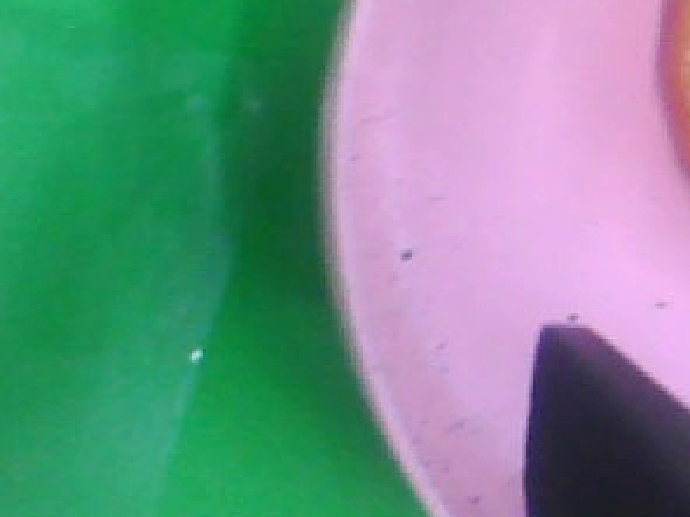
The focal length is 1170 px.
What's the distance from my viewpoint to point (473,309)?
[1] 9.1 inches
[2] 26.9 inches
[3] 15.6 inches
1

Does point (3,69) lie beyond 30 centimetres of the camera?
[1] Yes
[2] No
2

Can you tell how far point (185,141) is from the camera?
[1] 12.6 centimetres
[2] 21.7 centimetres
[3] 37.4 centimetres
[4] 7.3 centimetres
2

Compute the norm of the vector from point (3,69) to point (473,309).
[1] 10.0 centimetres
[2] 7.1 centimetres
1

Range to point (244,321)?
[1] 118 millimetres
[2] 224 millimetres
2

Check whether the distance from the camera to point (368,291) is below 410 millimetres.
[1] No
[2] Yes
2

